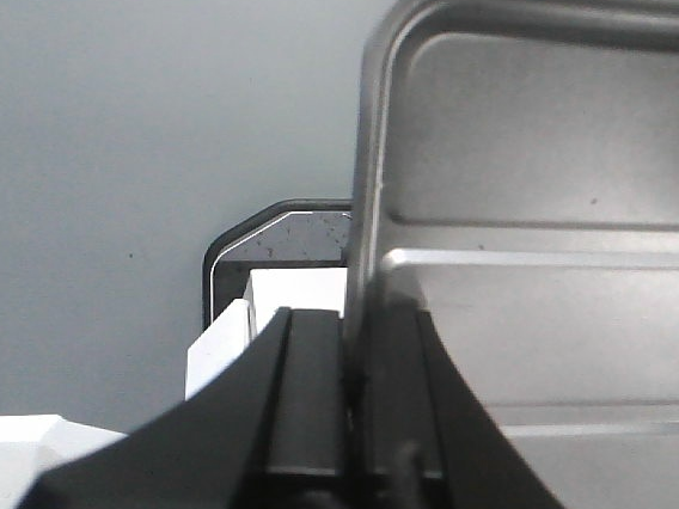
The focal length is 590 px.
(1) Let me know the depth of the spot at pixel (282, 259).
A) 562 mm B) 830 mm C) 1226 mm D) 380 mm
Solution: B) 830 mm
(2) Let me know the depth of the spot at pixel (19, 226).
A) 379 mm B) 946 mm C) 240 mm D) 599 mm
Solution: B) 946 mm
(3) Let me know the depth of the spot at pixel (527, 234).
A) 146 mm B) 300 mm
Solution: A) 146 mm
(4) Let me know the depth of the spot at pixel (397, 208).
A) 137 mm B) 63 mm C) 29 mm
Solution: A) 137 mm
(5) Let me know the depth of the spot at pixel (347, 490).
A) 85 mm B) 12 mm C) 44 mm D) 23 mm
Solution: A) 85 mm
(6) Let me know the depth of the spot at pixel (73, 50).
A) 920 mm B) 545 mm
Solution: A) 920 mm
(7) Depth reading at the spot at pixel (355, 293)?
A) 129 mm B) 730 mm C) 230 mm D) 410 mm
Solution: A) 129 mm
